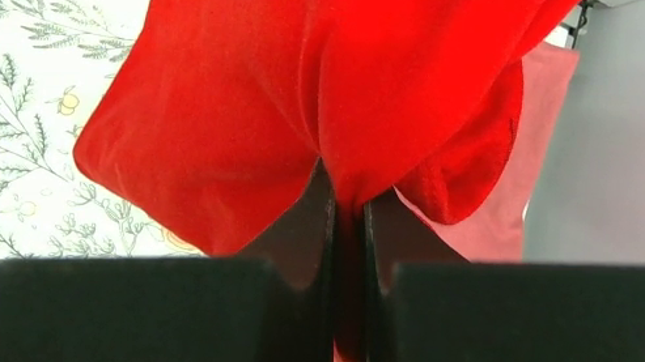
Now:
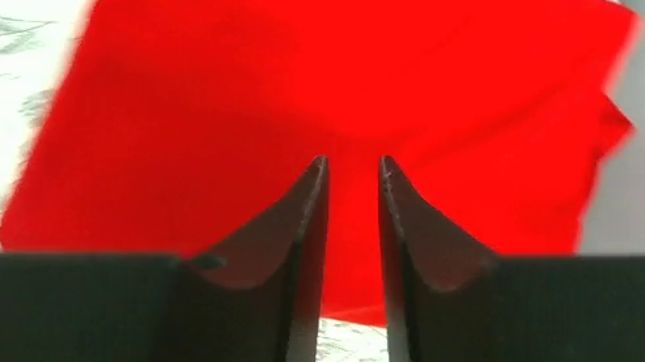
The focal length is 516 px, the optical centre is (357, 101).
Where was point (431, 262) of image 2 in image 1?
on the gripper
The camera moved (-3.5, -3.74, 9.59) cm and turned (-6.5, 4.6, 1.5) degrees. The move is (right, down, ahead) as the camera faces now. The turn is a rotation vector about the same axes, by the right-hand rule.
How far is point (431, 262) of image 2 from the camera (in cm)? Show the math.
Same point in image 1: it moves with the camera, so can't triangulate
Estimated depth ≈ 7.4 cm
